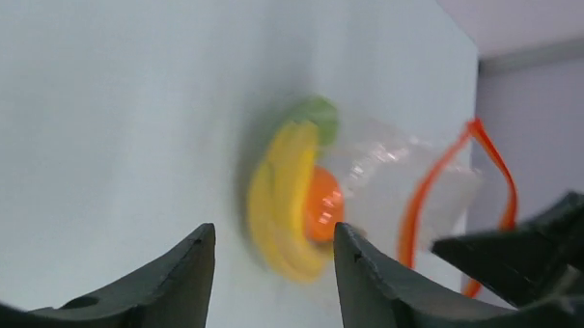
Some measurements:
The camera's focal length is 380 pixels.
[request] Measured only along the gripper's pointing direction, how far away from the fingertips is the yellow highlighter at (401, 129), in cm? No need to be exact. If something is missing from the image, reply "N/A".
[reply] N/A
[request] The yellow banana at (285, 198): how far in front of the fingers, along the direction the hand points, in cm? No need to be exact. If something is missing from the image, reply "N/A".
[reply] 13 cm
